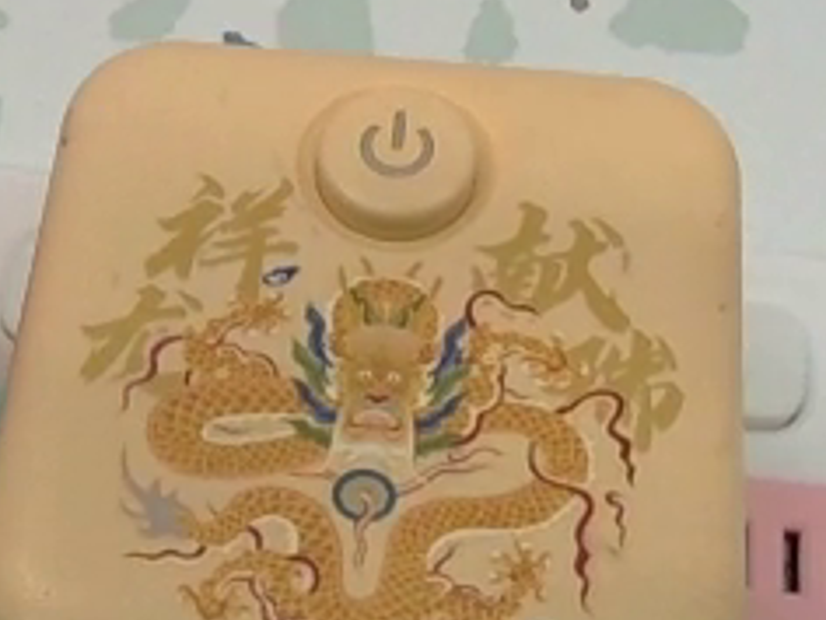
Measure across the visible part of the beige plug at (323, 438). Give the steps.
Actual size ≈ 5.4 cm
Edges: (4, 413), (740, 472)
Apparent size = √((740 − 4)² + (472 − 413)²) = 738 px
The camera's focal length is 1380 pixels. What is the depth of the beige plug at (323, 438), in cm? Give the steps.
Depth = focal length × actual size ÷ apparent size = 1380 × 5.4 ÷ 738 = 10.1 cm
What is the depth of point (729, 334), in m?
0.104
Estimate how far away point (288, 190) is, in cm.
10.7
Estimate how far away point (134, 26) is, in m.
0.219
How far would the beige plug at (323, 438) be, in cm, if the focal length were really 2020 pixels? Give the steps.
Depth = focal length × actual size ÷ apparent size = 2020 × 5.4 ÷ 738 = 14.8 cm
